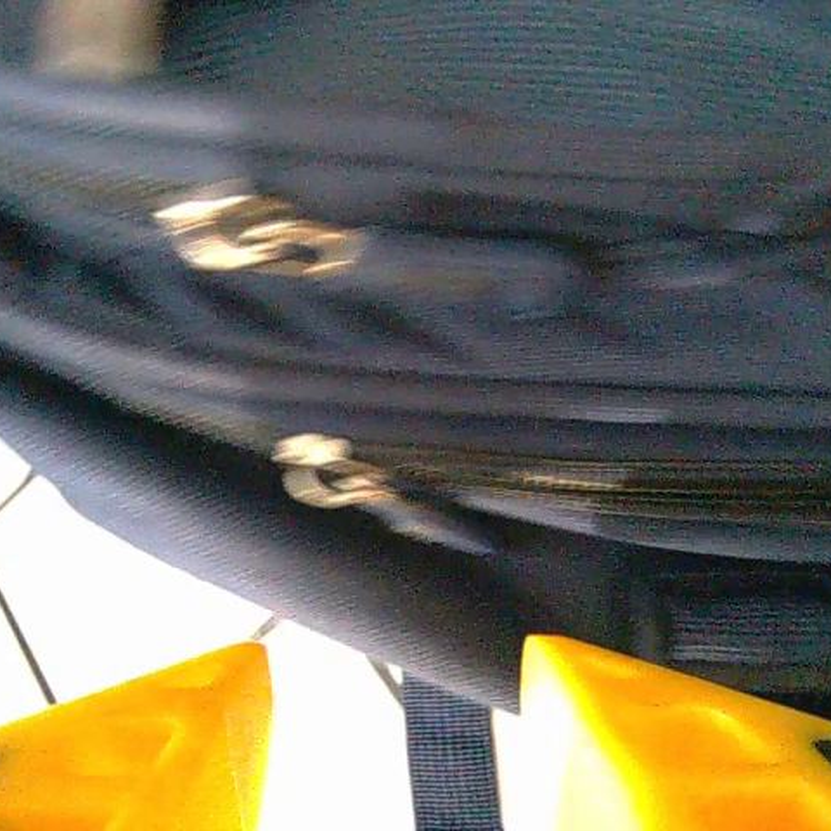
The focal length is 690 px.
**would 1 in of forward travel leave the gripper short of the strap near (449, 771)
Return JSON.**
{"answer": true}

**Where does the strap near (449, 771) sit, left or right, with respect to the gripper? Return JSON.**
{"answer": "right"}

